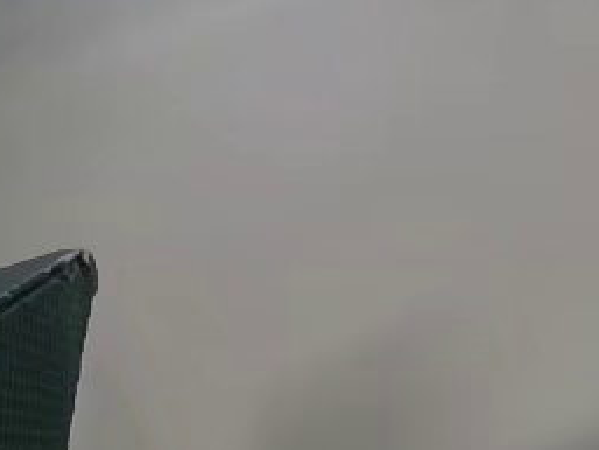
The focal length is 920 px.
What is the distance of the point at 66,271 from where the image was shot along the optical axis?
3.82 inches

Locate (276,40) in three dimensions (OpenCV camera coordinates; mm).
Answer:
(-6, -46, 226)

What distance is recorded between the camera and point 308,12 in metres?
0.23

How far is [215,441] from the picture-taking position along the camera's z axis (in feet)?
0.50

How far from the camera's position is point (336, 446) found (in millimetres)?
146

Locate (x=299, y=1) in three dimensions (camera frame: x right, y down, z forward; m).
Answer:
(0.000, -0.058, 0.234)

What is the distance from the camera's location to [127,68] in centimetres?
23.1

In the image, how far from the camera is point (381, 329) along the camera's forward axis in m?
0.16

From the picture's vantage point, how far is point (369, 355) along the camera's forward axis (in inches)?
6.18

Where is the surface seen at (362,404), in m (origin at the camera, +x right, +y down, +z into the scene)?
(0.010, 0.029, 0.151)

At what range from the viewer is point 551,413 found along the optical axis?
5.52 inches

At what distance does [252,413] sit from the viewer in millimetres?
154
